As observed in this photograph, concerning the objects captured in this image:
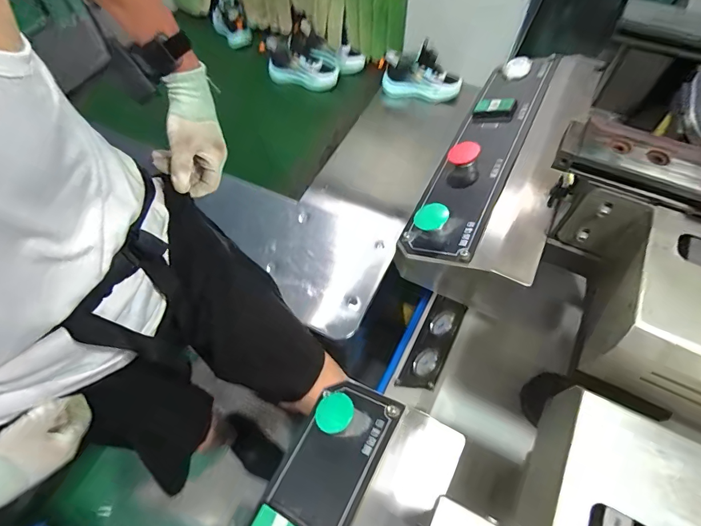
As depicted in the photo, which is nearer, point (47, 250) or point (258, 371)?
point (47, 250)

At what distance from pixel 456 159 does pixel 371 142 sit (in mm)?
698

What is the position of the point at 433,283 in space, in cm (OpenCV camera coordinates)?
(10.0, 2.5, 47.1)

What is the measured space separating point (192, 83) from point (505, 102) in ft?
1.361

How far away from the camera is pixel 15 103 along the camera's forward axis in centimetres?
23.2

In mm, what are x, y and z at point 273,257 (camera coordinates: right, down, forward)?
(-153, -11, 777)

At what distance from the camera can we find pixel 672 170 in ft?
1.062

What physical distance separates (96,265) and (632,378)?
1.600 feet

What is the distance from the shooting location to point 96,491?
1177mm

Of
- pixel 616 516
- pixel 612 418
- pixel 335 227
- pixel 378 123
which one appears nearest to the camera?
pixel 616 516

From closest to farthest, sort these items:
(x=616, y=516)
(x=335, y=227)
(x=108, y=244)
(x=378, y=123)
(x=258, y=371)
(x=616, y=516) < (x=108, y=244) < (x=258, y=371) < (x=335, y=227) < (x=378, y=123)

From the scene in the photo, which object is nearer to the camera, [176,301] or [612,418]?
[612,418]

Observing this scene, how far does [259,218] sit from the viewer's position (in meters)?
0.817

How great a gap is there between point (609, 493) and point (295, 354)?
44.1 centimetres

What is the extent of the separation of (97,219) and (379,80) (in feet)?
2.984

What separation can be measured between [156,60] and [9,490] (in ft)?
1.617

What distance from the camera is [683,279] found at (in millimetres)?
297

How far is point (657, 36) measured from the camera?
44.4 cm

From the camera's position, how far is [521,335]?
0.633 metres

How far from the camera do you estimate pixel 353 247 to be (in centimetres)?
79.7

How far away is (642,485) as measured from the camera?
0.278m

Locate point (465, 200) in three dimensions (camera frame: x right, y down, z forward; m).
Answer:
(0.142, -0.076, 0.480)
